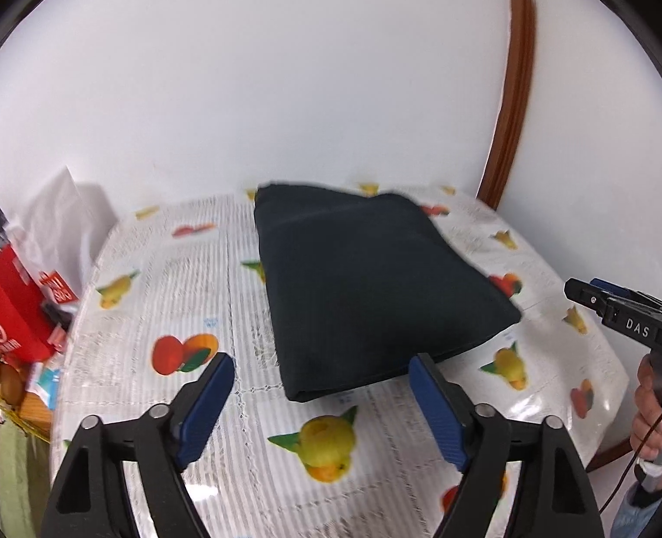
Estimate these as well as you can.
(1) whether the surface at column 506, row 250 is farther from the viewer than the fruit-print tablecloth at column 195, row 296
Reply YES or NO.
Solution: YES
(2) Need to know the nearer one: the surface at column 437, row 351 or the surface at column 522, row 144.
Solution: surface at column 437, row 351
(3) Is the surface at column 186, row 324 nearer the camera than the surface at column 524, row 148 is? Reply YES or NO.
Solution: YES
